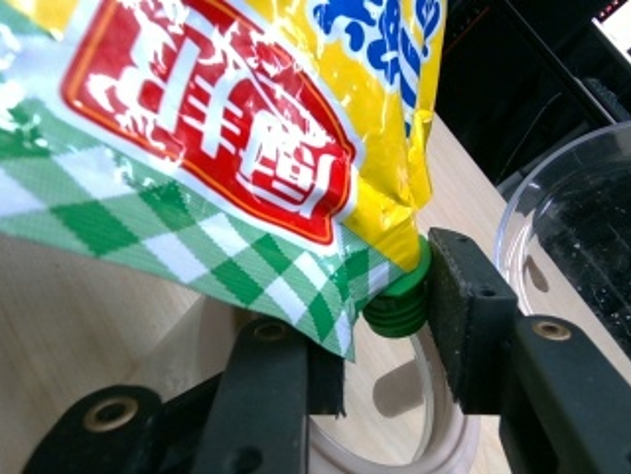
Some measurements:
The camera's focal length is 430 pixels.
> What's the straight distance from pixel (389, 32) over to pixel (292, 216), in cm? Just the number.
5.2
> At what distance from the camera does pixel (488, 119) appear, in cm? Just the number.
196.3
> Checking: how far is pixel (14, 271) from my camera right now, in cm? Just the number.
16.0
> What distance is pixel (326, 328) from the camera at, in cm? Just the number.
7.0
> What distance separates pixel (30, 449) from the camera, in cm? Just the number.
13.5
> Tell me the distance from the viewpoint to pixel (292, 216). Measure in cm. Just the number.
6.5
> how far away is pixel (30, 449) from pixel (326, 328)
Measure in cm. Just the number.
11.9
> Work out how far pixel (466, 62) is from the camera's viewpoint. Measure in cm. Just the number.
204.1
